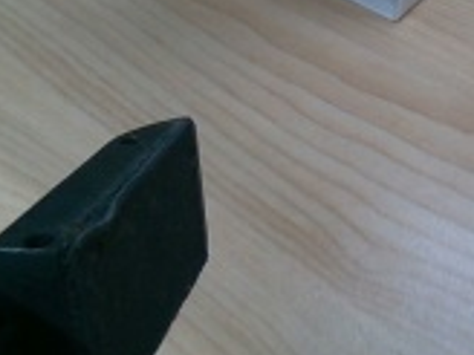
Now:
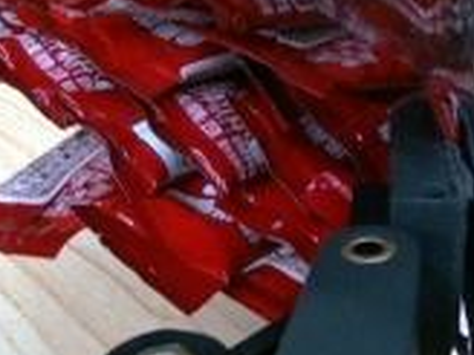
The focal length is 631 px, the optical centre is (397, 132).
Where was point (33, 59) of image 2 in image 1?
out of view
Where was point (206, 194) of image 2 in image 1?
out of view
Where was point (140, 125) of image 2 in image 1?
out of view
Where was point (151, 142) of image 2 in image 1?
out of view
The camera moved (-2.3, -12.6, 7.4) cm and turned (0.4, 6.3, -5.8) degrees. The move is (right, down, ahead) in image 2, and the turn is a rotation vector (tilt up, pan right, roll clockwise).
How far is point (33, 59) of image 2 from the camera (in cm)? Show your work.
Match in image 1: out of view, so can't triangulate
Depth: about 12.3 cm
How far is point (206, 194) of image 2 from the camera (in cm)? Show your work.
Match in image 1: out of view, so can't triangulate
Depth: about 11.6 cm
